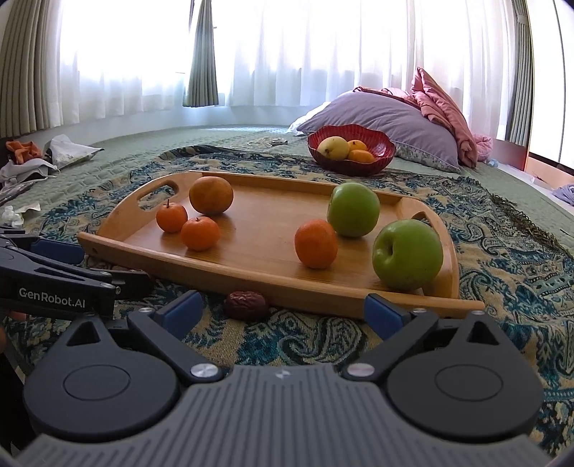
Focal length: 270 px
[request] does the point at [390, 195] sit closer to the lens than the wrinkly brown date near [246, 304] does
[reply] no
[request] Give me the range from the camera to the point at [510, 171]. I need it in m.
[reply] 1.04 m
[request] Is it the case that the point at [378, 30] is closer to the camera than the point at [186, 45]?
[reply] yes
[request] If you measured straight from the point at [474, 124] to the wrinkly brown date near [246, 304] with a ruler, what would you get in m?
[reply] 1.82 m
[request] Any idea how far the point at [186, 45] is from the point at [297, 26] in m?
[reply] 0.78 m
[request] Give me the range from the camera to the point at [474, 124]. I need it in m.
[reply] 1.29 m
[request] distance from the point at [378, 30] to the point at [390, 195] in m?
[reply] 1.55 m
